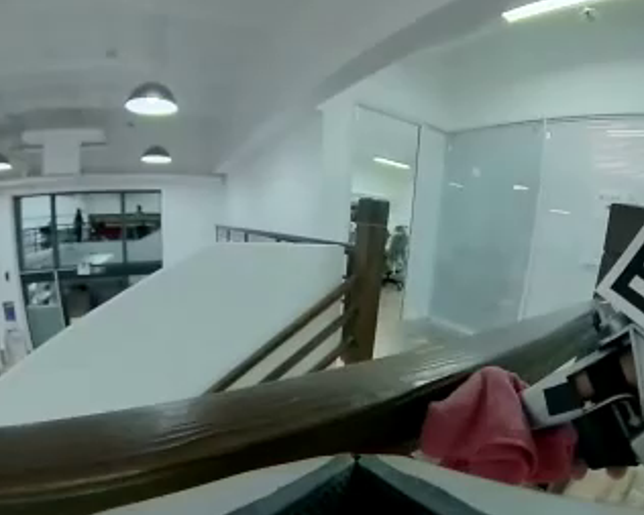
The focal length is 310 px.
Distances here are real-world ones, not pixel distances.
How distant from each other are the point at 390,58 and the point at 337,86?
701mm

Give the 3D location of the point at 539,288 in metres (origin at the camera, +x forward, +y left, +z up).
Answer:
(2.850, -2.326, -0.265)

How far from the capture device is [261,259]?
71.64 inches

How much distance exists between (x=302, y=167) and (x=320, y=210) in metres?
0.701

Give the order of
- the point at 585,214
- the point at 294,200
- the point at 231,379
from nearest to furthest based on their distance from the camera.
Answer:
1. the point at 231,379
2. the point at 585,214
3. the point at 294,200

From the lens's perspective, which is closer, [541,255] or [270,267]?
[270,267]

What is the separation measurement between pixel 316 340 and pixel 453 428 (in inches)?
73.20

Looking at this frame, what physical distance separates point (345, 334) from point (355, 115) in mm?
2375

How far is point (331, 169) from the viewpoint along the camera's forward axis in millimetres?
3207

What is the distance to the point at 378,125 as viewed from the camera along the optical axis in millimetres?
3823

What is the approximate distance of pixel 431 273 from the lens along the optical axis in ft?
13.742

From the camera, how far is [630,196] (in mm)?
2037

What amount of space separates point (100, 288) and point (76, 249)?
1200 mm

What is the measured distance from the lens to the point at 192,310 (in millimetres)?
1660

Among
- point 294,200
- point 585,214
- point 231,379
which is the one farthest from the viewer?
point 294,200

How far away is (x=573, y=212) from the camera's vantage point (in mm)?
2548

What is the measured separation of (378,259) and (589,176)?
94.90 inches

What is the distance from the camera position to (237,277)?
5.780 ft

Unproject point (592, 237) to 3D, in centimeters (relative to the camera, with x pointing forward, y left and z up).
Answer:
(236.7, -257.3, 29.6)

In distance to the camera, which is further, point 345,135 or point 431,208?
point 431,208

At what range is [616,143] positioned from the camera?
2.138 meters

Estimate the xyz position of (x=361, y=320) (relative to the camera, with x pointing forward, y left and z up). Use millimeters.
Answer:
(2035, -266, -424)

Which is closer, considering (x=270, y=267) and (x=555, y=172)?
(x=270, y=267)
